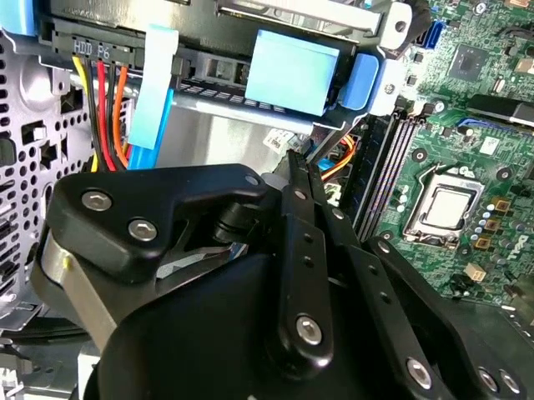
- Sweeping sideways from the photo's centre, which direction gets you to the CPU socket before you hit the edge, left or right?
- right
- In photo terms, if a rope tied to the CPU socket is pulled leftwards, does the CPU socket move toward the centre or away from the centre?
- toward the centre
